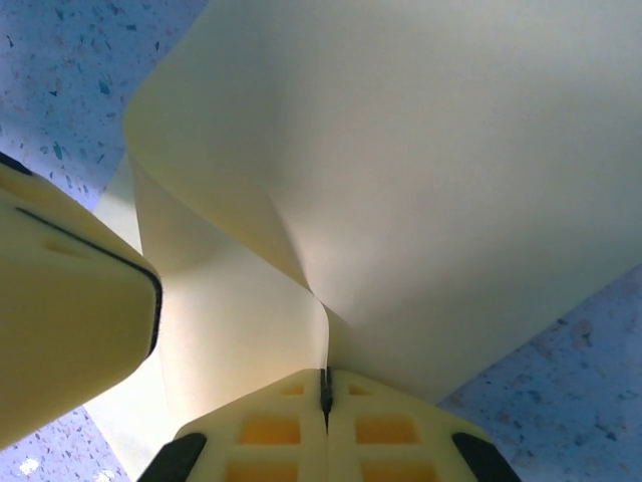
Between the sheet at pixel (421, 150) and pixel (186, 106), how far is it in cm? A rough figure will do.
6 centimetres.
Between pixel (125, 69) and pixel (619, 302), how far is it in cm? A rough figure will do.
12 centimetres.
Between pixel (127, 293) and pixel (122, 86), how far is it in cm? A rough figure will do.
7 centimetres.
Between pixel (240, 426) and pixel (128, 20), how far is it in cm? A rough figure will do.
10 centimetres.
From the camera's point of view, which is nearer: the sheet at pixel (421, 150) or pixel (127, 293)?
Pixel (127, 293).
